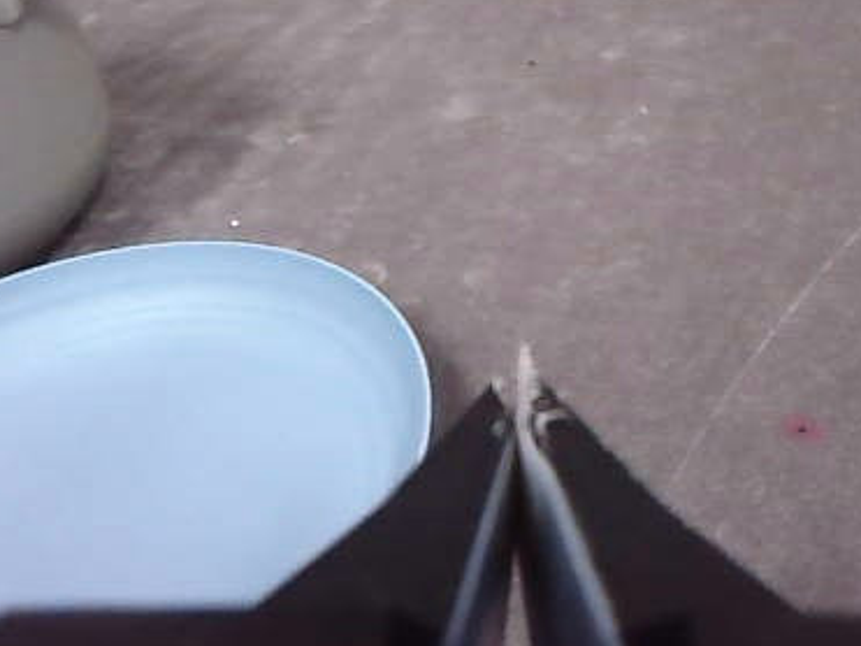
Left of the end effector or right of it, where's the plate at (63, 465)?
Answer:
left
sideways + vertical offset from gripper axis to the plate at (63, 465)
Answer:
left: 0.130 metres; down: 0.106 metres
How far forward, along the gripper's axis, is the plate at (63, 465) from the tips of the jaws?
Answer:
roughly 0.138 metres
